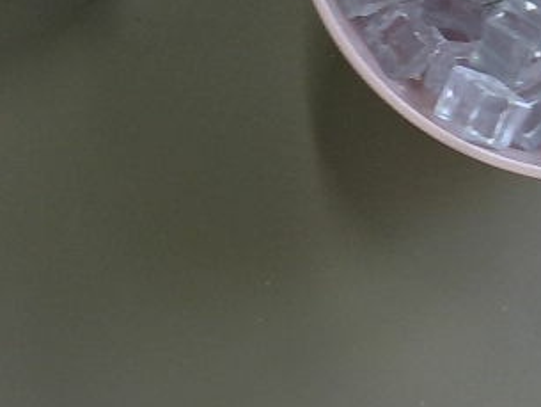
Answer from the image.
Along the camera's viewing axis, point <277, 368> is 0.36 m out.
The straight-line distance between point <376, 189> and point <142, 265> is 0.11 m.
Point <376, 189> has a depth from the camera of 0.36 m.
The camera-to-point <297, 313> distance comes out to 0.36 m.
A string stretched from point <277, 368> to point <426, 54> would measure 0.15 m.
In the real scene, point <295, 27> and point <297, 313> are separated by 0.13 m, point to point.
